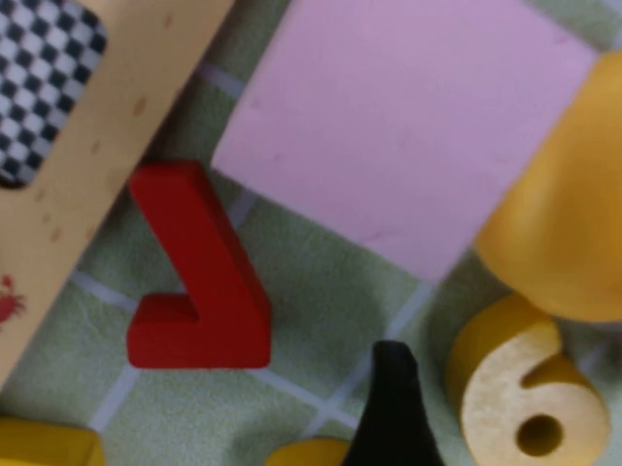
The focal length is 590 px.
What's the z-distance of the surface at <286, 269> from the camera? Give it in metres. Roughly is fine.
~0.13 metres.
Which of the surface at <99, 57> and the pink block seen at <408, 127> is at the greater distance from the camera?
The surface at <99, 57>.
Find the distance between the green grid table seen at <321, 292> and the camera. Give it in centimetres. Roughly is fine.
~13 centimetres.
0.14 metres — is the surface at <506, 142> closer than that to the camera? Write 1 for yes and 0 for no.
1
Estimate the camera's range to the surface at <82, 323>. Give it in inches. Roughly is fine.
~5 inches.
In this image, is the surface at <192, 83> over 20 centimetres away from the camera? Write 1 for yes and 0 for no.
0
